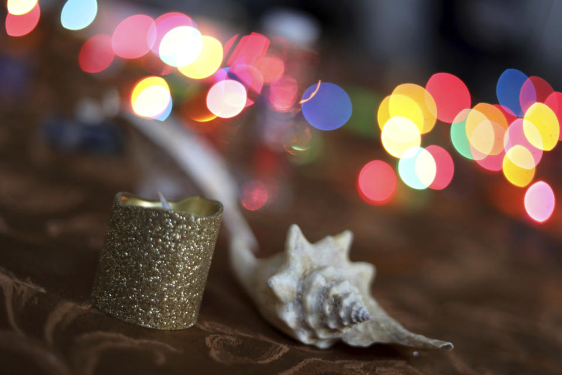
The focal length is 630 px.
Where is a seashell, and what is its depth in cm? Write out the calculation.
Location: (294, 271)
Endpoints: (128, 114), (449, 348)
Span in the image = sqrt((449 - 128)^2 + (348 - 114)^2) = 397 px
Actual span: about 14.6 cm
Depth = focal length * actual span / span in the image = 630 * 14.6 / 397 = 23.2 cm
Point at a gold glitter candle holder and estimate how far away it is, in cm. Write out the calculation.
Location: (156, 261)
Endpoints: (127, 321), (189, 196)
Span in the image = sqrt((189 - 127)^2 + (321 - 196)^2) = 140 px
Actual span: about 4.9 cm
Depth = focal length * actual span / span in the image = 630 * 4.9 / 140 = 22.1 cm
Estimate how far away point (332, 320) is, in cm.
22.3
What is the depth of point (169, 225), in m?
0.22
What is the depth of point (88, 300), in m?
0.22
